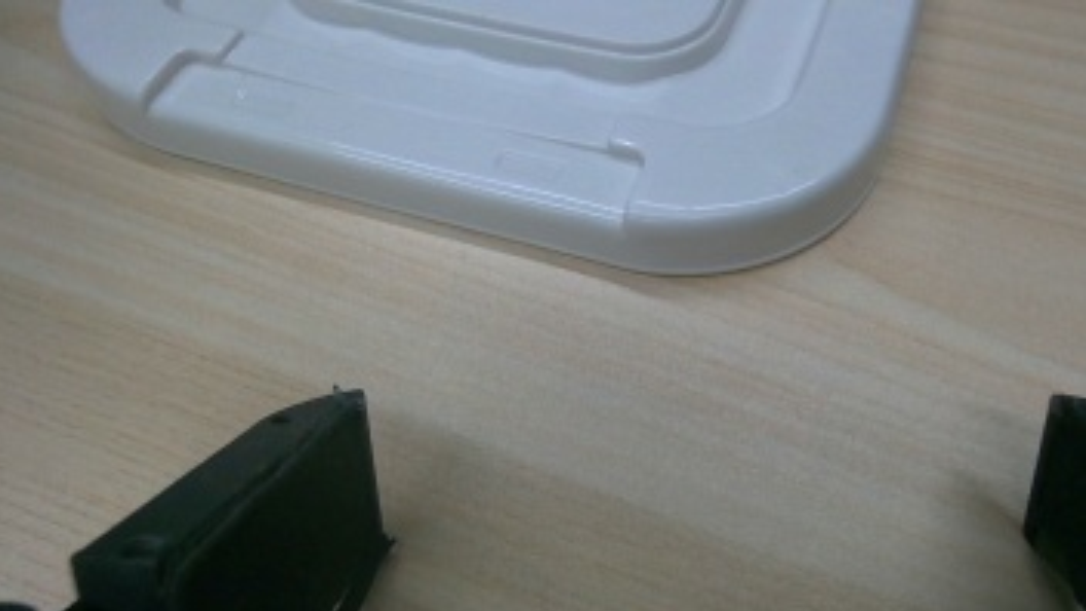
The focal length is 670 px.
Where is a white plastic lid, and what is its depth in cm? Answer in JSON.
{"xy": [649, 134], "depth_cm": 11.6}
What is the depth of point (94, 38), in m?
0.13
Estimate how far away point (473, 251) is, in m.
0.12
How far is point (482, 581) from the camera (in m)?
0.09
